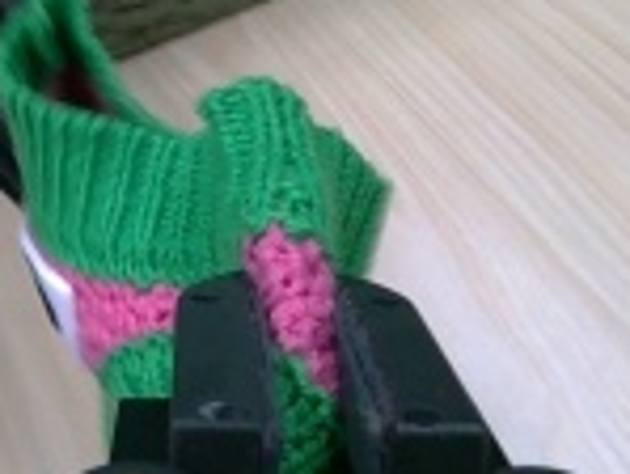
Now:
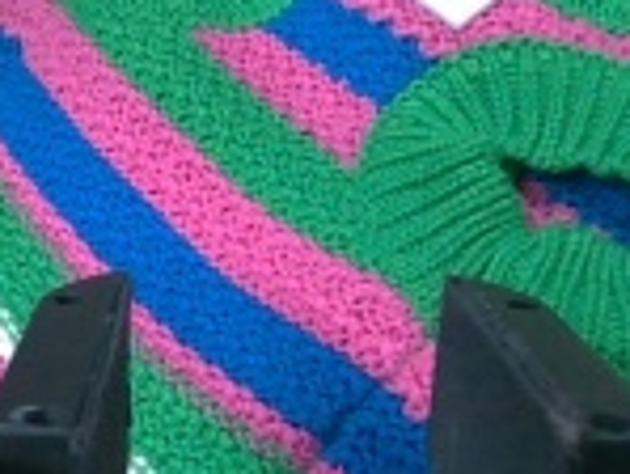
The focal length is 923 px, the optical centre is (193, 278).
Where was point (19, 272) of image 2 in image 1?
out of view
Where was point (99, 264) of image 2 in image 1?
out of view
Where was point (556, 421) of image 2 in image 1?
on the gripper
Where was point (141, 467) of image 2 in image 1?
out of view
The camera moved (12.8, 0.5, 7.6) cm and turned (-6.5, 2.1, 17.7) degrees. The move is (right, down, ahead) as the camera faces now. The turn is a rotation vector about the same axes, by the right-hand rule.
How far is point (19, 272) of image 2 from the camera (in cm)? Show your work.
In image 1: out of view, so can't triangulate
Depth ≈ 16.7 cm
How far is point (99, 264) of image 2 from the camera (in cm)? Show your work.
In image 1: out of view, so can't triangulate
Depth ≈ 16.5 cm
